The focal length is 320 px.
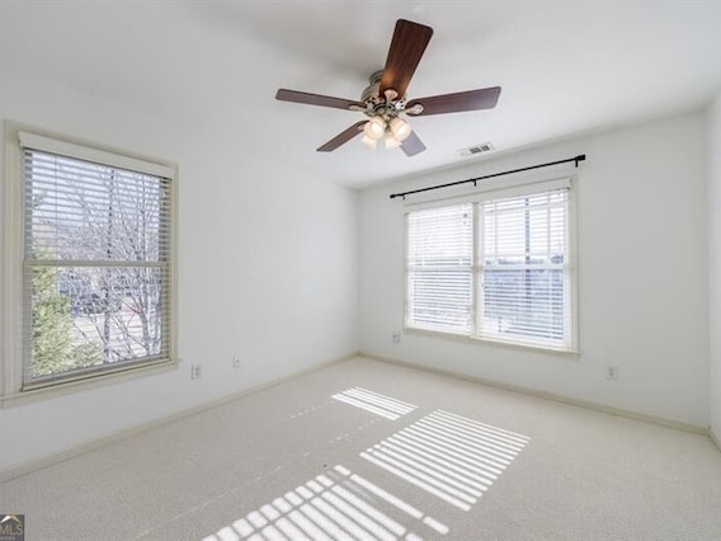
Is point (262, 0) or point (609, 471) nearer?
point (262, 0)

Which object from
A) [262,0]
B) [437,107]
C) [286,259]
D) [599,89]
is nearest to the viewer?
[262,0]

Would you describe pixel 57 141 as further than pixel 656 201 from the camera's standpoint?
No

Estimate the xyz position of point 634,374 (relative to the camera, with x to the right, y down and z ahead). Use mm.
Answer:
(2380, 903, 2868)

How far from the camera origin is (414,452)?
2315 millimetres

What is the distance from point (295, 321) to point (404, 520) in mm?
2547

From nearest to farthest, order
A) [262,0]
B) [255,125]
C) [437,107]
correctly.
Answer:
[262,0], [437,107], [255,125]

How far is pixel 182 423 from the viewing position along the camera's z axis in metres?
2.66

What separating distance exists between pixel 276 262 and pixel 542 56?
9.65 feet

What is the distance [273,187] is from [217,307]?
4.83 ft

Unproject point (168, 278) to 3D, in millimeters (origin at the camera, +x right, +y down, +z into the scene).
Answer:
(-1669, 71, 2718)

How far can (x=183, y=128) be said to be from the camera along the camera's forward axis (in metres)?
2.79

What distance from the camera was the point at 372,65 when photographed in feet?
6.44

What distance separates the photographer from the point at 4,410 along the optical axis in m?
1.93

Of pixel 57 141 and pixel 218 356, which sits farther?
pixel 218 356

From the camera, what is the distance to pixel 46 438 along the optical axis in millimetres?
2067

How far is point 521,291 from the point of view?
3.48 metres

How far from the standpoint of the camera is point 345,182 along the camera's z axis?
448 centimetres

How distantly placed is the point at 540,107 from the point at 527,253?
1.44m

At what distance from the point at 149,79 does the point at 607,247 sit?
3920 millimetres

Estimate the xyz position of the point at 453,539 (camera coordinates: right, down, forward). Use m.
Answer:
(0.45, 1.30, 1.57)

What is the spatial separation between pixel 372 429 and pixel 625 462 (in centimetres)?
172

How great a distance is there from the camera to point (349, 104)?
6.01ft
